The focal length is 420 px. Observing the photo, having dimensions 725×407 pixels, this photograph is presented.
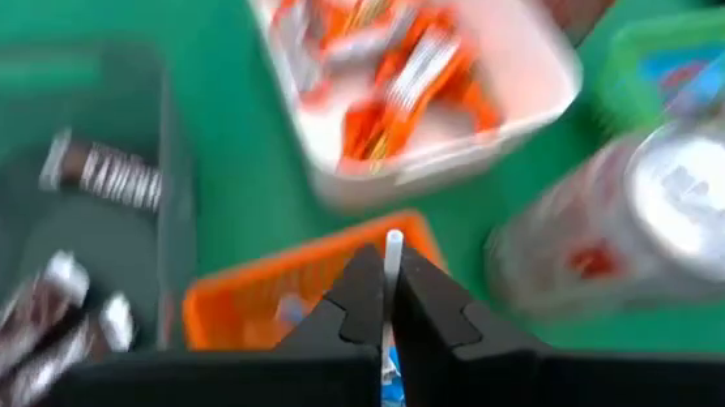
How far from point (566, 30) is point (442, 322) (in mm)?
261

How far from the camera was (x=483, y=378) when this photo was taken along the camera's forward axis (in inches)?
2.03

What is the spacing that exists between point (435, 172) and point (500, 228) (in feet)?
0.165

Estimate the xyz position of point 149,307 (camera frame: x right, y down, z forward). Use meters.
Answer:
(-0.117, 0.057, 0.228)

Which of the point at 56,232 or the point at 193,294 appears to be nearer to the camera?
the point at 193,294

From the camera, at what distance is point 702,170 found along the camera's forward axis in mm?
151

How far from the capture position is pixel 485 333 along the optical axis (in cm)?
6.4

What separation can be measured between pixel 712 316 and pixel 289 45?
0.304 m

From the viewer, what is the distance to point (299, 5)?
0.886 feet

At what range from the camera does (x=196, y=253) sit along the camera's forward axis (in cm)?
23.6

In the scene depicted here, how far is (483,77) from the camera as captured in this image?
0.274 metres

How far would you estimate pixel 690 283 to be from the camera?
0.471 ft

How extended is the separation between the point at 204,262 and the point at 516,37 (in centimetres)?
21.7

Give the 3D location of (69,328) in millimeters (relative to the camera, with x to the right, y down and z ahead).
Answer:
(-153, 65, 214)

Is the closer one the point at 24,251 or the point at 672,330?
the point at 24,251

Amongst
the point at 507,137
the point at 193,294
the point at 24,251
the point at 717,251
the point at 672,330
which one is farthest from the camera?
the point at 672,330

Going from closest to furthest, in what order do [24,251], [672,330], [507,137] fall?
[507,137] → [24,251] → [672,330]

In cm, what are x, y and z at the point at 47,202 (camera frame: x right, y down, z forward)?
(-18.6, 0.0, 24.0)

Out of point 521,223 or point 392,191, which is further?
point 392,191

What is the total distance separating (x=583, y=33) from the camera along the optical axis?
270 mm

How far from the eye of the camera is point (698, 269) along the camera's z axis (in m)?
0.138

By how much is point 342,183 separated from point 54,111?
169 mm

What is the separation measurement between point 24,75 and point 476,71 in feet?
0.840
